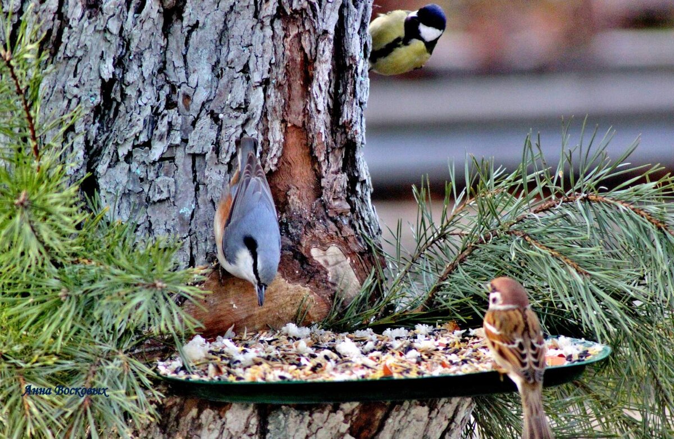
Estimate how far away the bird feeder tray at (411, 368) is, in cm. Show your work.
Endpoints: (158, 362), (595, 362)
Physical size ≈ 28.9 cm
Size in pixels = 595 − 158 = 437 px
Focal length ≈ 11300 px
Distance = focal length × physical size / size in pixels = 11300 × 28.9 / 437 = 747.3 cm
